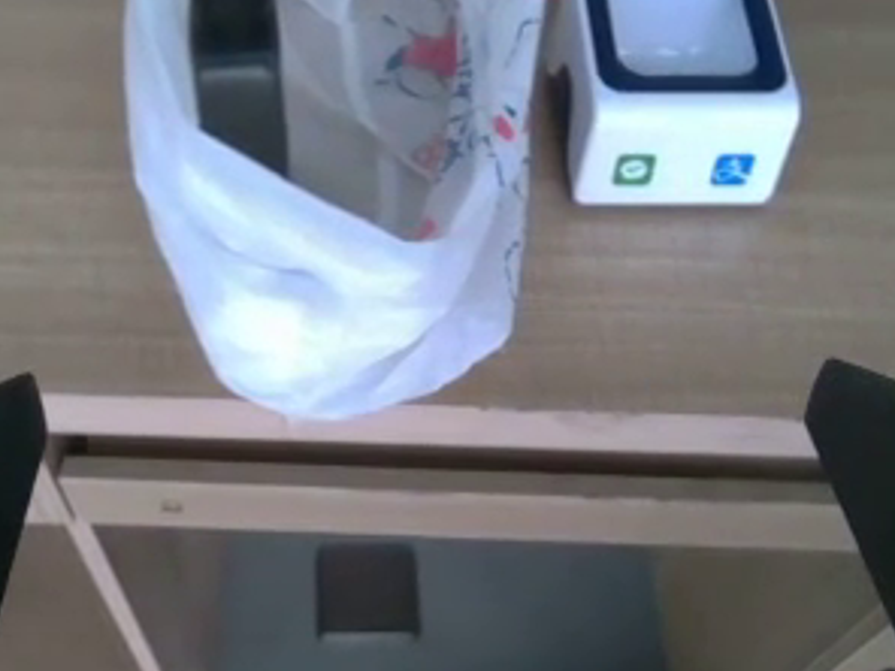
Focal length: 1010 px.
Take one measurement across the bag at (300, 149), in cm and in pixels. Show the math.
True size ≈ 14.0 cm
Opposite edges: (131, 149), (527, 149)
Size in the image = 527 - 131 = 396 px
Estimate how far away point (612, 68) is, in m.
0.440
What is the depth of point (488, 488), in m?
0.511
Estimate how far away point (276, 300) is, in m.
0.337
